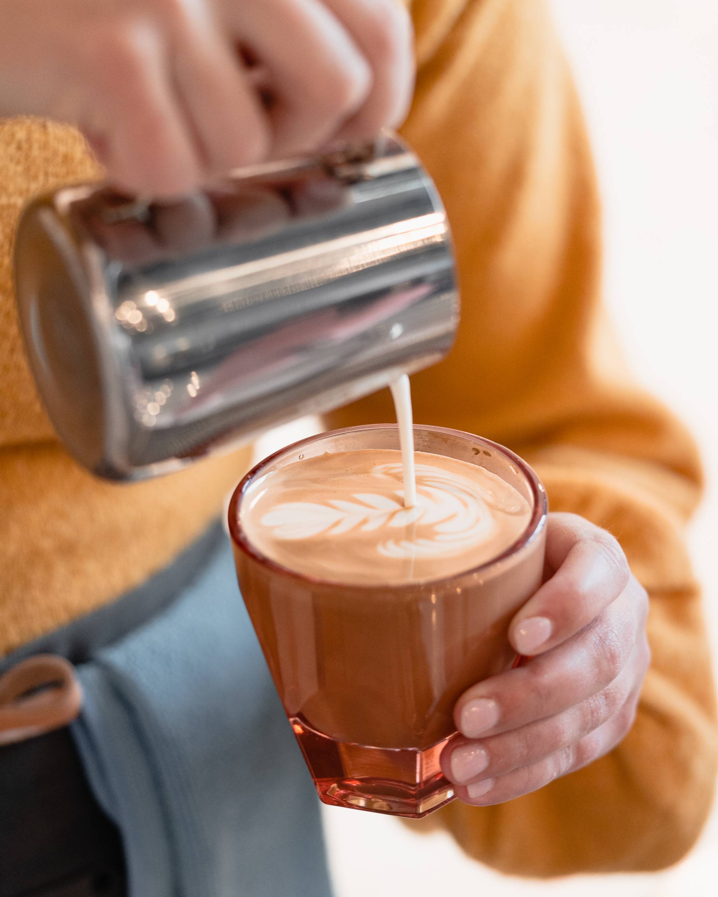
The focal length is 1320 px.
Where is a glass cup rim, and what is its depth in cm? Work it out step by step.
Location: (395, 588)
Edges: (228, 518), (546, 507)
Apparent size = √((546 − 228)² + (518 − 507)²) = 318 px
Actual size ≈ 8.7 cm
Depth = focal length × actual size / apparent size = 1320 × 8.7 / 318 = 36.1 cm
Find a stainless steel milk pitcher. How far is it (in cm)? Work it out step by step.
Location: (231, 303)
Edges: (29, 357), (449, 242)
Apparent size = √((449 − 29)² + (357 − 242)²) = 435 px
Actual size ≈ 10.0 cm
Depth = focal length × actual size / apparent size = 1320 × 10.0 / 435 = 30.3 cm
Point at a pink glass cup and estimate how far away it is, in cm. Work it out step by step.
Location: (385, 638)
Edges: (342, 805), (441, 428)
Apparent size = √((441 − 342)² + (805 − 428)²) = 390 px
Actual size ≈ 10.5 cm
Depth = focal length × actual size / apparent size = 1320 × 10.5 / 390 = 35.5 cm
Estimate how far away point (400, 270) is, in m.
0.317
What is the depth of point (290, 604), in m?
0.347
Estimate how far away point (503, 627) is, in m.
0.355
